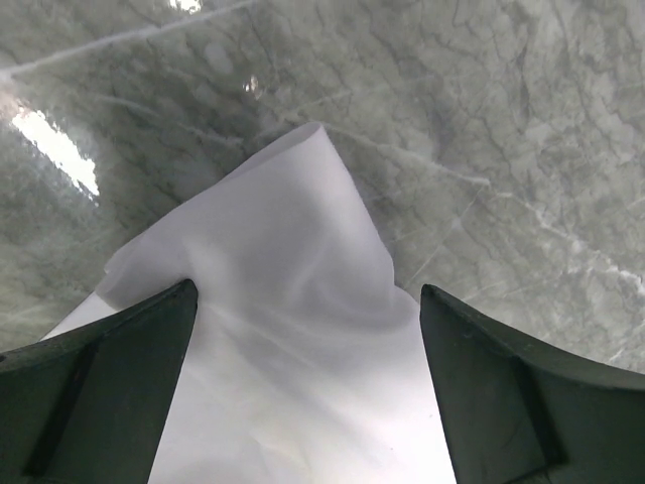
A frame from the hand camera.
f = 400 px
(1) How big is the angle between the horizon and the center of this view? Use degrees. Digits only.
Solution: 61
